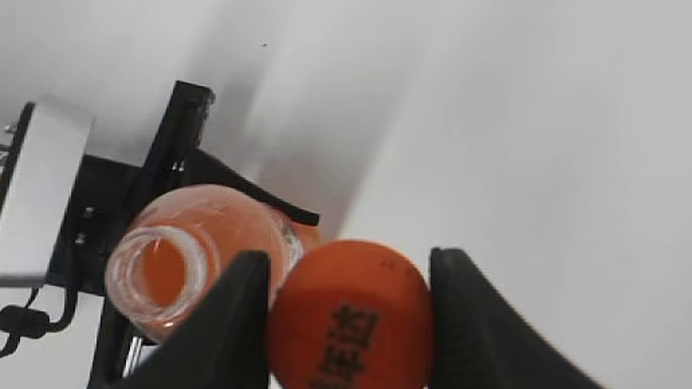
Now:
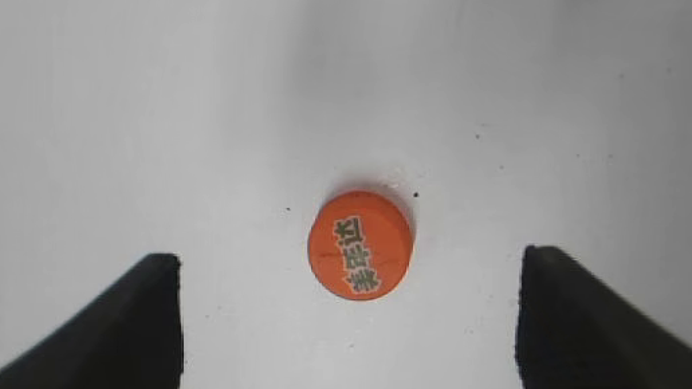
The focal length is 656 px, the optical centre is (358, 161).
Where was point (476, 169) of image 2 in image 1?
[671, 274]
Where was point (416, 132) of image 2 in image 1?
[647, 251]
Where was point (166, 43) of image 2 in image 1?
[542, 186]
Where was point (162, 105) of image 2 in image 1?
[532, 212]
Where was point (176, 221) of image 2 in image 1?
[521, 268]
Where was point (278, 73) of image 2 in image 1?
[590, 211]
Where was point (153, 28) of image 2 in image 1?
[538, 179]
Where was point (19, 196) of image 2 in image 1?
[446, 238]
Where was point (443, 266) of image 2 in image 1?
[647, 317]
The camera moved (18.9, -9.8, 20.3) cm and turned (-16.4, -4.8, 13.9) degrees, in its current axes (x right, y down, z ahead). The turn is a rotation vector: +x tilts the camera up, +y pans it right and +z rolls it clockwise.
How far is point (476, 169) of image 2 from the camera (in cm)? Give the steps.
Match in image 1: (671, 274)
Lens distortion: small
Without the rotation = (671, 274) rotated by (16.4, 4.8, -13.9) degrees = (740, -3)
Disparity in x = 740 - 476 = 264 px
Pixels from centre = 740 - 358 = 382 px
Depth = (focal length * move right - pixels from centre * move ahead) / disparity = (656 * 18.9 - 382 * 20.3) / 264 = (12398.4 - 7754.6) / 264 = 4643.8 / 264 = 17.6 cm
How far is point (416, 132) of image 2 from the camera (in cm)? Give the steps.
Match in image 1: (647, 251)
Lens distortion: small
Without the rotation = (647, 251) rotated by (16.4, 4.8, -13.9) degrees = (712, -21)
Disparity in x = 712 - 416 = 296 px
Pixels from centre = 712 - 358 = 354 px
Depth = (focal length * move right - pixels from centre * move ahead) / disparity = (656 * 18.9 - 354 * 20.3) / 296 = (12398.4 - 7186.2) / 296 = 5212.2 / 296 = 17.6 cm
